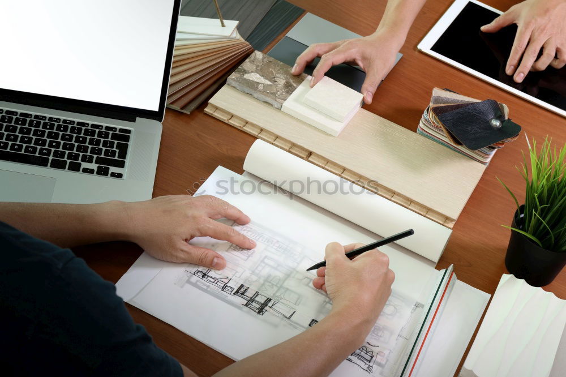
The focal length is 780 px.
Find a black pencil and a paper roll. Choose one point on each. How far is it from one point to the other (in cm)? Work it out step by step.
Black pencil: pixel (369, 247), depth ≈ 105.0 cm
Paper roll: pixel (346, 199), depth ≈ 111.3 cm
Gap in the image plane ≈ 6.9 cm
Depth gap = 111.3 − 105.0 = 6.3 cm
Straight-line distance = √(gap in the image plane² + depth gap²) = √(6.9² + 6.3²) = 9.3 cm
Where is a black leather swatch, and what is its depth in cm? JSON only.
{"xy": [479, 124], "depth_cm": 118.0}
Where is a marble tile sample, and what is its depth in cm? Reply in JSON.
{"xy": [265, 79], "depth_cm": 126.5}
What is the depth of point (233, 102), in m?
1.248
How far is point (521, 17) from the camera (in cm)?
140.5
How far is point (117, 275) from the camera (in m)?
1.044
